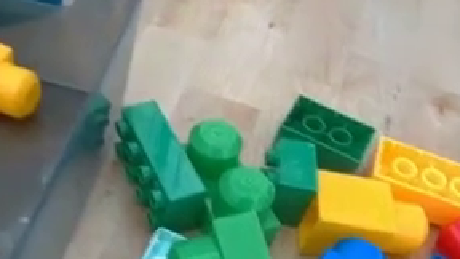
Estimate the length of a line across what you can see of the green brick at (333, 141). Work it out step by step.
Actual span ≈ 4.8 cm
Edge pixels: (285, 119), (365, 156)
Span in the image = √((365 − 285)² + (156 − 119)²) = 88 px
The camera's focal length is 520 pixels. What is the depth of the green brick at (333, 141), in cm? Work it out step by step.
Distance = focal length × actual span / span in the image = 520 × 4.8 / 88 = 28.4 cm
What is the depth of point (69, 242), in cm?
24.4
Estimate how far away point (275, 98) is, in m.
0.33
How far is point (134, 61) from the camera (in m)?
0.34
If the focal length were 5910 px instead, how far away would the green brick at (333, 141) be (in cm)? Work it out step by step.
Distance = focal length × actual span / span in the image = 5910 × 4.8 / 88 = 322.4 cm
